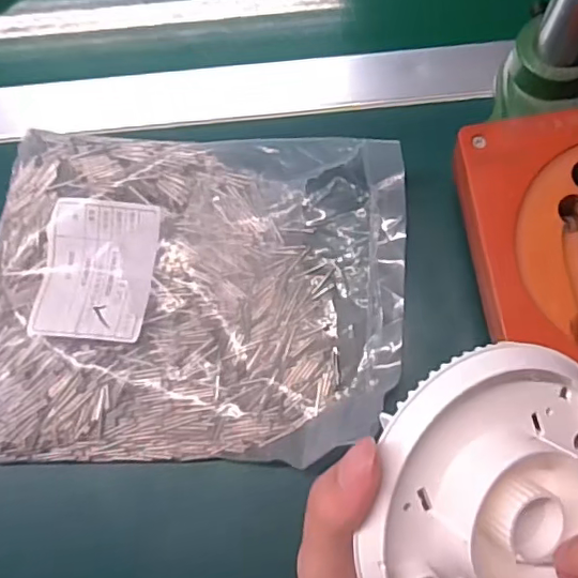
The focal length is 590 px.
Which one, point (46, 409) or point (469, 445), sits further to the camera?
point (46, 409)

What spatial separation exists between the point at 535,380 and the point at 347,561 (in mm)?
102

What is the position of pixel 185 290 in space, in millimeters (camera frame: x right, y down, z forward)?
(-58, 0, 351)

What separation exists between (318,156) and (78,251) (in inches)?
5.76

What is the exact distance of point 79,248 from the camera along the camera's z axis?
0.353m

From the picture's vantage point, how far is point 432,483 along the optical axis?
22.6 cm

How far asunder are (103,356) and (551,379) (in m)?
0.235

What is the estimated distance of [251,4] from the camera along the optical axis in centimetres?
41.6

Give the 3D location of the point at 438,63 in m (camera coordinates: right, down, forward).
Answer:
(0.101, -0.153, 0.388)

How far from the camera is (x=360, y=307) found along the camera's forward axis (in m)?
0.347

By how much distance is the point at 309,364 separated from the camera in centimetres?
34.2

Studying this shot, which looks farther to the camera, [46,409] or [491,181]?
[46,409]

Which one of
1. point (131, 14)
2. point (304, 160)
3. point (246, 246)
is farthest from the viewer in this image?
point (131, 14)

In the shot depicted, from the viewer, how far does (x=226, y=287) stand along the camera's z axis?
1.166ft

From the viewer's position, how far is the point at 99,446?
340 millimetres

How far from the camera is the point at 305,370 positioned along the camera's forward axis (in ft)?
1.116

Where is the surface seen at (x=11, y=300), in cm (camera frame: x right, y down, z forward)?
(-15.6, 0.6, 36.0)

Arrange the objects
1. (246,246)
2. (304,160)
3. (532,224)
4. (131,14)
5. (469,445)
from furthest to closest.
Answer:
(131,14)
(246,246)
(304,160)
(532,224)
(469,445)

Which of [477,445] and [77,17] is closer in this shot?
[477,445]

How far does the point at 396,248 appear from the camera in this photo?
0.345m

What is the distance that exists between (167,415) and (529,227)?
21.8 cm

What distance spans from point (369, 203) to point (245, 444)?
0.155 m

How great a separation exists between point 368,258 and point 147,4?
0.816 feet
